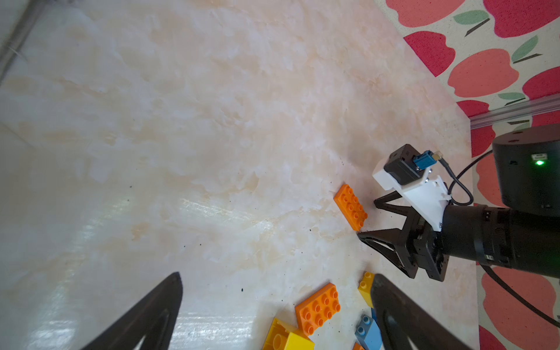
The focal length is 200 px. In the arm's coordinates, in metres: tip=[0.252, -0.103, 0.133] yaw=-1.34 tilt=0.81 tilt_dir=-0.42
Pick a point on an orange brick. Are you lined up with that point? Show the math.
Orange brick: at (319, 306)
Where the gripper would land if lowered straight down: (211, 241)
Offset right in the image ≈ 0.130 m
Offset up in the image ≈ -0.084 m
Image right, in the arm's axes = (cos(yaw), sin(yaw)) = (cos(-1.34), sin(-1.34)) = (0.229, -0.973)
Image up, in the arm's axes = (-sin(yaw), cos(yaw)) = (0.973, 0.229)
Move = offset right × image right + offset up × image up = 0.130 × (0.229, -0.973) + (-0.084) × (0.973, 0.229) = (-0.052, -0.146) m
New position = tip + move = (0.252, -0.103) + (-0.052, -0.146) = (0.200, -0.249) m
Length of the move = √((-0.052)² + (-0.146)²) = 0.155 m
Lined up (within 0.02 m)? 0.155 ≥ 0.02, so no
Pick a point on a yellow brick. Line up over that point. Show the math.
Yellow brick: at (364, 288)
Where the gripper would land if lowered straight down: (211, 241)
Offset right in the image ≈ 0.226 m
Offset up in the image ≈ -0.086 m
Image right, in the arm's axes = (cos(yaw), sin(yaw)) = (cos(-1.34), sin(-1.34)) = (0.229, -0.973)
Image up, in the arm's axes = (-sin(yaw), cos(yaw)) = (0.973, 0.229)
Move = offset right × image right + offset up × image up = 0.226 × (0.229, -0.973) + (-0.086) × (0.973, 0.229) = (-0.032, -0.240) m
New position = tip + move = (0.252, -0.103) + (-0.032, -0.240) = (0.220, -0.343) m
Length of the move = √((-0.032)² + (-0.240)²) = 0.242 m
Lined up already (within 0.02 m)? 0.242 ≥ 0.02, so no
